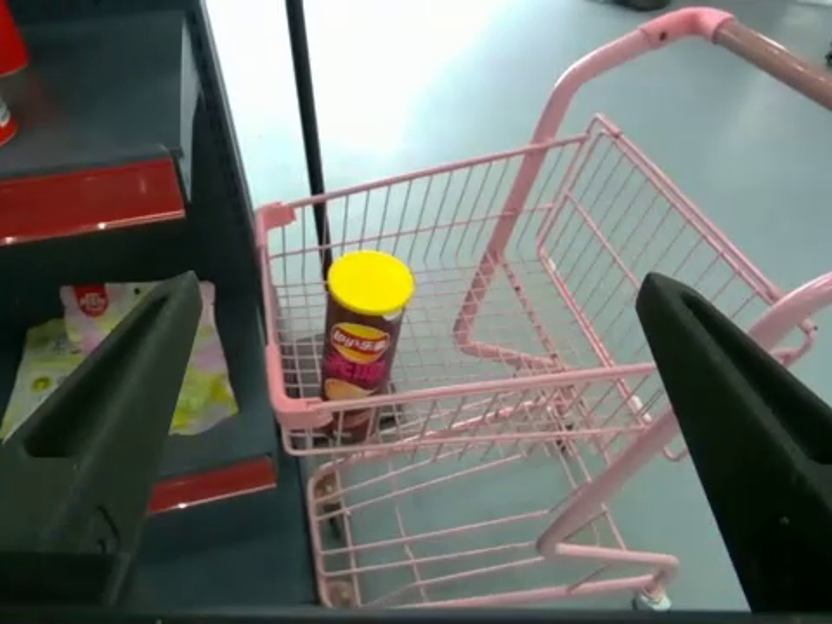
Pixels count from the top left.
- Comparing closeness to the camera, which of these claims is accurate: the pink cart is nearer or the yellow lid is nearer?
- the yellow lid is nearer
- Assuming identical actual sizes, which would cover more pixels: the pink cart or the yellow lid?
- the yellow lid
